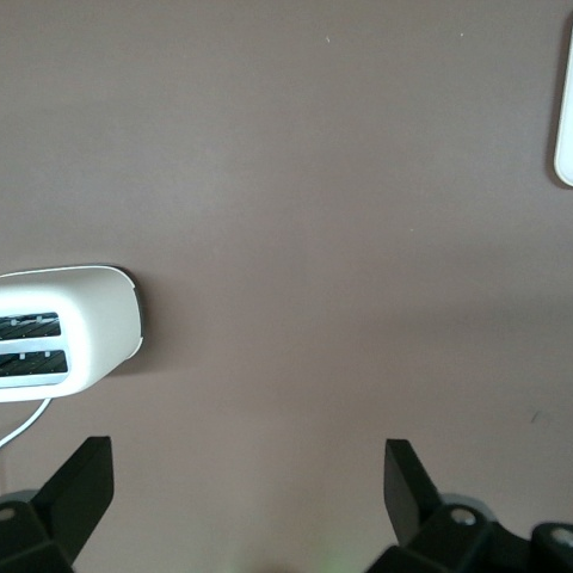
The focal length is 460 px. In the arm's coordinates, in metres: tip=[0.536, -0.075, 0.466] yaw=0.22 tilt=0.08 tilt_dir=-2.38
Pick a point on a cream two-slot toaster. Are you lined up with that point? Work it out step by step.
Cream two-slot toaster: at (23, 334)
Where the gripper would land: (293, 293)
Offset right in the picture ≈ -0.297 m
Offset up in the picture ≈ -0.025 m
Picture right, in the arm's axes = (cos(yaw), sin(yaw)) = (cos(0.22), sin(0.22)) = (0.976, 0.218)
Picture up, in the arm's axes = (-sin(yaw), cos(yaw)) = (-0.218, 0.976)
Move = offset right · picture right + offset up · picture up = -0.297 · (0.976, 0.218) + (-0.025) · (-0.218, 0.976) = (-0.284, -0.089) m
Target = tip + move = (0.536, -0.075) + (-0.284, -0.089) = (0.252, -0.164) m
Length of the move = √((-0.284)² + (-0.089)²) = 0.298 m
Lined up (within 0.02 m)? 0.298 ≥ 0.02, so no
